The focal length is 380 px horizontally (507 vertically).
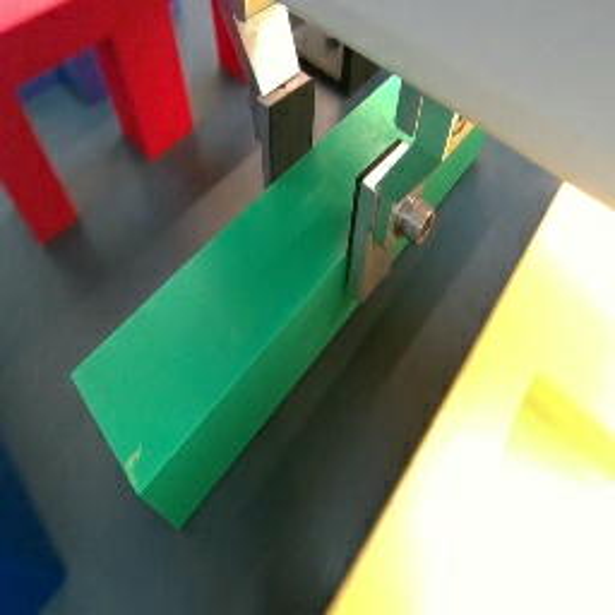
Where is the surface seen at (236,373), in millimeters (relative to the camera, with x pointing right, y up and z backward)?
(-18, -14, -107)

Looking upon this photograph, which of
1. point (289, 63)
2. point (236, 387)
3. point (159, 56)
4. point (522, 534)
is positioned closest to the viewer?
point (522, 534)

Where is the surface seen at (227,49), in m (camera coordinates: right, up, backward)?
(-0.045, 0.121, -0.232)

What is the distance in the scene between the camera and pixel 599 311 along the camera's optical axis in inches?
3.95

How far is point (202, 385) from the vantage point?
0.346ft

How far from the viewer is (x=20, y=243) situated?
17.9 centimetres

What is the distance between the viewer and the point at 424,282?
171 mm

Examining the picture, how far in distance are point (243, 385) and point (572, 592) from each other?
8.5 cm

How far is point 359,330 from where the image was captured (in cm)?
16.0

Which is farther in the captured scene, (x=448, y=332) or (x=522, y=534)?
(x=448, y=332)

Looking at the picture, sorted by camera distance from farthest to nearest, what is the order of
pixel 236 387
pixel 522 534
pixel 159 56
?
pixel 159 56
pixel 236 387
pixel 522 534

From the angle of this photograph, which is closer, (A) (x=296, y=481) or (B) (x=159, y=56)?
(A) (x=296, y=481)

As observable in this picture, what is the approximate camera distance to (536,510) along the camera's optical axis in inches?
3.29

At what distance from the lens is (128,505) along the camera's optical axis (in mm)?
129

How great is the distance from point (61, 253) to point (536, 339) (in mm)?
194

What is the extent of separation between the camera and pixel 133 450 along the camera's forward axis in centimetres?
9.8

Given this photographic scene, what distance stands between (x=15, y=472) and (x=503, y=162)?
0.25m

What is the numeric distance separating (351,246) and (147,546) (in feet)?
0.33

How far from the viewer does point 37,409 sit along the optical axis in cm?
14.4

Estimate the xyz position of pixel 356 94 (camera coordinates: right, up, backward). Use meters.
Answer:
(0.035, 0.100, -0.231)

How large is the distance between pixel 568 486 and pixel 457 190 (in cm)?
13.6

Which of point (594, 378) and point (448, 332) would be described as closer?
point (594, 378)

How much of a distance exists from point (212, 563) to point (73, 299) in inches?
4.21
